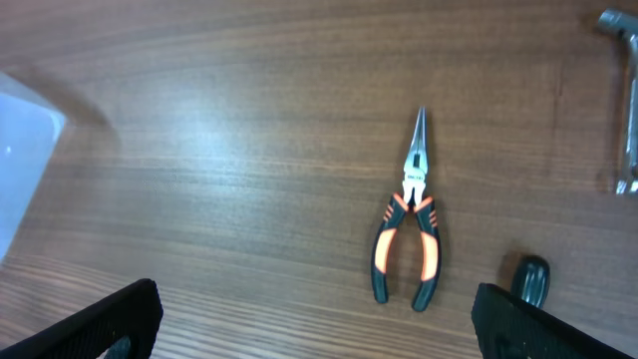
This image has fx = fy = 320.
Q1. What's the distance from my viewpoint to the surface at (495, 71)?
[a] 41.4 centimeters
[b] 26.5 centimeters
[c] 64.7 centimeters
A1. b

Q2. depth from camera for the surface at (432, 298)
[a] 26.5 centimeters
[b] 12.5 centimeters
[c] 56.0 centimeters
A2. a

Q3. If you measured from the camera, would the surface at (315, 97) or the surface at (524, 227) be closer?
[a] the surface at (524, 227)
[b] the surface at (315, 97)
A3. a

Q4. the depth at the surface at (411, 135)?
[a] 28.0 centimeters
[b] 10.8 centimeters
[c] 17.4 centimeters
[d] 45.2 centimeters
A4. a

Q5. For this image, determine the depth of the surface at (305, 328).
[a] 14.0 centimeters
[b] 29.3 centimeters
[c] 3.2 centimeters
[d] 6.7 centimeters
A5. b

Q6. Need depth of the surface at (212, 314) from the camera.
[a] 9.6 centimeters
[b] 21.5 centimeters
[c] 32.1 centimeters
[d] 14.4 centimeters
A6. c

Q7. How far do you reckon the surface at (411, 135) is from the surface at (315, 97)?
[a] 6.2 centimeters
[b] 23.6 centimeters
[c] 15.1 centimeters
[d] 9.7 centimeters
A7. d

